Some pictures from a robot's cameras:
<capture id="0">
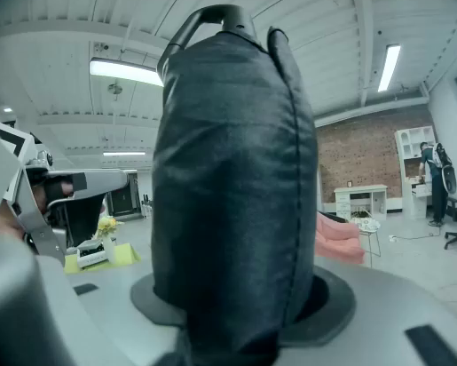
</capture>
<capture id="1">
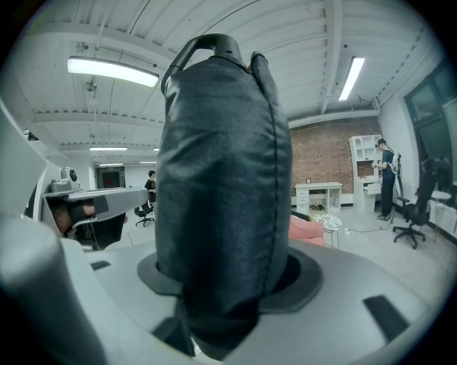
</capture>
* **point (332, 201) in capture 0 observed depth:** 2.84 m
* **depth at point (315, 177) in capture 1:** 2.61 m
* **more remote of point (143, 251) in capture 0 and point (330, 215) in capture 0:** point (143, 251) in capture 0
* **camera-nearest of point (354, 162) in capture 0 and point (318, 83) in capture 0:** point (318, 83) in capture 0
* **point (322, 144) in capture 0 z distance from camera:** 2.91 m
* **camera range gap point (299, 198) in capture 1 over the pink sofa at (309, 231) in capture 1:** 1.57 m
